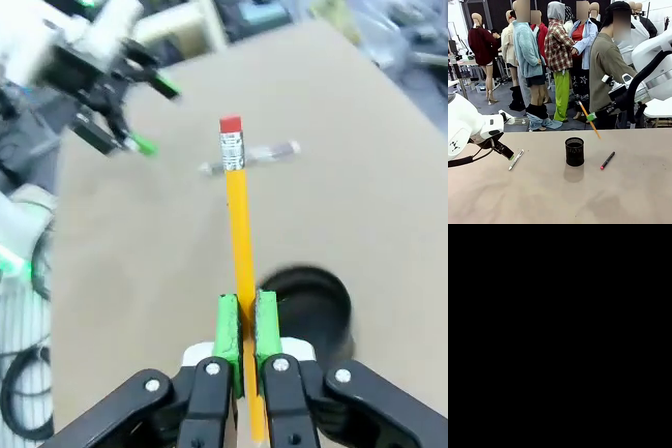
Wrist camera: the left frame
the depth at the point at <162, 2> in inches? Round it.
126 in

the depth at the point at <202, 164> in inches? Round it.
21 in

the depth at the point at <409, 50> in inches? Round it.
68 in

the depth at the point at <316, 224> in inches? Round it.
17 in

the depth at the point at <296, 203> in inches? Round it.
18 in

the depth at the point at <420, 271> in inches? Round it.
14 in

